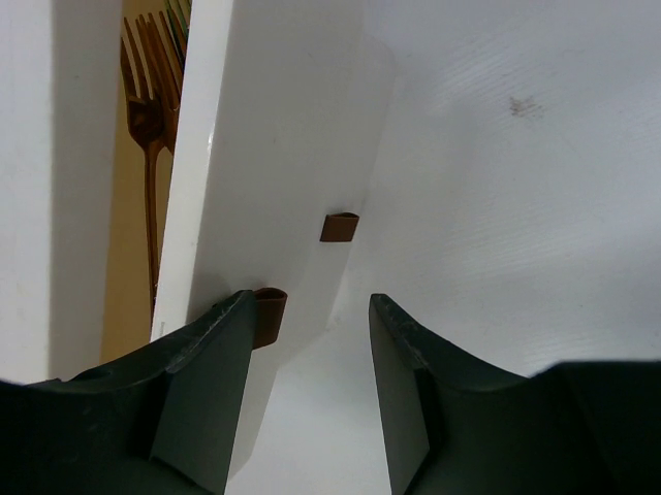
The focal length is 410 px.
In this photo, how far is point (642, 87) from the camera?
23.9cm

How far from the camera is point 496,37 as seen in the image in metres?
0.269

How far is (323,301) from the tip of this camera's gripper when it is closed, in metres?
0.190

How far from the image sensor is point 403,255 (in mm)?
328

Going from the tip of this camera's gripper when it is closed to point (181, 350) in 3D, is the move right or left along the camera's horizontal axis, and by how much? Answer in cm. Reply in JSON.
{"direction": "left", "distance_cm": 2.7}

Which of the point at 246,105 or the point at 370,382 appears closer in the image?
the point at 246,105

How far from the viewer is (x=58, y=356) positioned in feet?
0.454

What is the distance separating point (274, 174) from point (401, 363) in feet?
0.383

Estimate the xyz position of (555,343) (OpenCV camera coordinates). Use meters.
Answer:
(0.164, 0.065, 0.287)

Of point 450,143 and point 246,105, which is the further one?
point 450,143

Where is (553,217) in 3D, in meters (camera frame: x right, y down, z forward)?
(0.155, -0.025, 0.273)

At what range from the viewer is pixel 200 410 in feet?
0.286

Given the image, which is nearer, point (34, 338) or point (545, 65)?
point (34, 338)

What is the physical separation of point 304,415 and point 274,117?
32.8 cm

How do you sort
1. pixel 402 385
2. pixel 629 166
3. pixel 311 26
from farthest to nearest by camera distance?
1. pixel 629 166
2. pixel 311 26
3. pixel 402 385

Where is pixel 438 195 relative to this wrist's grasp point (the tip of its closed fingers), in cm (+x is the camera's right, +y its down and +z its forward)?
(9.0, -6.1, 15.7)

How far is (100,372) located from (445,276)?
10.89 inches

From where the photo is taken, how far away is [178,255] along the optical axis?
144 millimetres

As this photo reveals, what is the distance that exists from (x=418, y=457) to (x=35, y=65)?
0.132 meters

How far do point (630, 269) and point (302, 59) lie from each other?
9.60 inches

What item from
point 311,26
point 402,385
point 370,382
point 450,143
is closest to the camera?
point 402,385

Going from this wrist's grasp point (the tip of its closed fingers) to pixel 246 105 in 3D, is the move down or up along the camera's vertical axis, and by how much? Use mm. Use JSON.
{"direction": "up", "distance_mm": 70}

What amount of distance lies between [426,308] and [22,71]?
0.289 metres

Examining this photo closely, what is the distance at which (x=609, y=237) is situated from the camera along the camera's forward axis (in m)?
0.260

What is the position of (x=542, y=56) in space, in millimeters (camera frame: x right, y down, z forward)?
(140, -129, 259)

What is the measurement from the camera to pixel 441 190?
0.304 meters

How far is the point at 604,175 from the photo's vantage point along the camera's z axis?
0.255 metres
